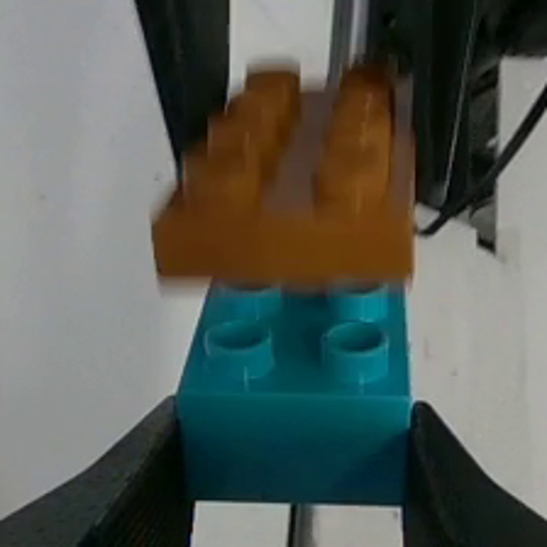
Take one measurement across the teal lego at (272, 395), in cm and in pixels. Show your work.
Actual size ≈ 3.1 cm
Endpoints: (179, 395), (409, 395)
Apparent size = 409 − 179 = 230 px
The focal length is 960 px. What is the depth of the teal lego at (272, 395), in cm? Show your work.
Depth = focal length × actual size ÷ apparent size = 960 × 3.1 ÷ 230 = 12.9 cm
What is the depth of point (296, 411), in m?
0.128
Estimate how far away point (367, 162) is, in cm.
12.1
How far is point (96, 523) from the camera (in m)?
0.094
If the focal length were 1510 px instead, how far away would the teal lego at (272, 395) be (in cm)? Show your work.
Depth = focal length × actual size ÷ apparent size = 1510 × 3.1 ÷ 230 = 20.4 cm
